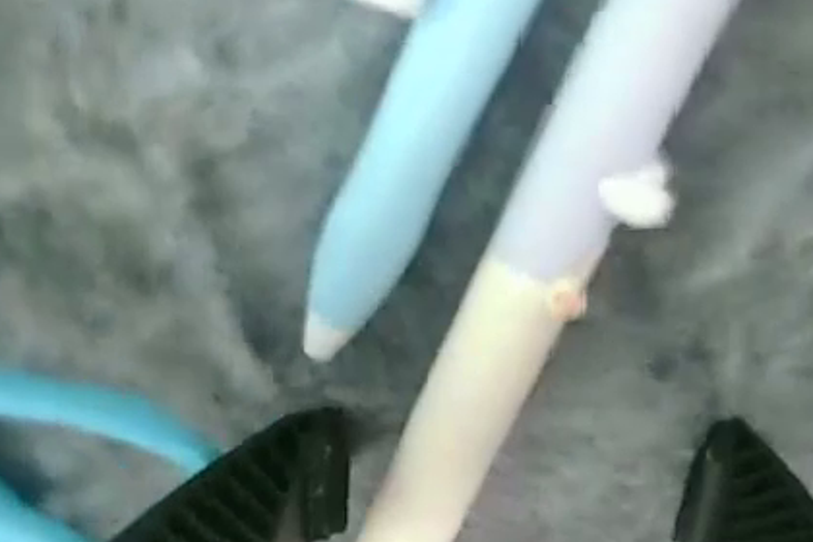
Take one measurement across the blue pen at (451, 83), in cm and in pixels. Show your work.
Real size ≈ 1.2 cm
Endpoints: (399, 57), (487, 102)
Size in the image = sqrt((487 - 399)^2 + (102 - 57)^2) = 99 px
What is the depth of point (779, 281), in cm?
11.0
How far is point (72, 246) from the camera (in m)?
0.12
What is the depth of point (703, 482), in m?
0.11
